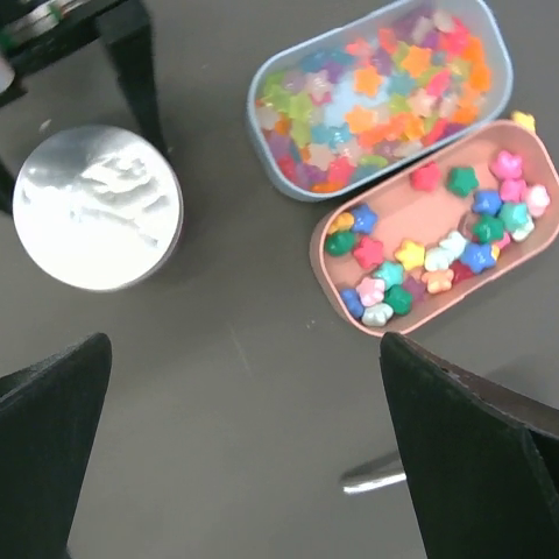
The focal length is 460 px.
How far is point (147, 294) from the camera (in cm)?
34.0
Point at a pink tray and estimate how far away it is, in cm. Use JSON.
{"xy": [412, 214], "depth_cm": 35.7}
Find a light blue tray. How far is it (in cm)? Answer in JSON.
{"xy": [480, 23], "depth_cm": 32.5}
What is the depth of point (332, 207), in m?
0.35
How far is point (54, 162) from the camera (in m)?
0.23
